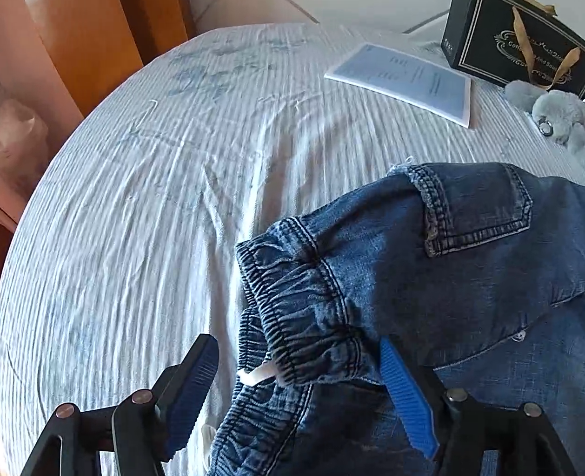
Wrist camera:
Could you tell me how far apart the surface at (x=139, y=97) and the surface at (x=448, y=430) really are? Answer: 0.478 metres
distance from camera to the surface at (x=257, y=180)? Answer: 0.243 metres
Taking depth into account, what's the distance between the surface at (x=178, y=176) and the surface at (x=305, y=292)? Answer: 0.193 metres
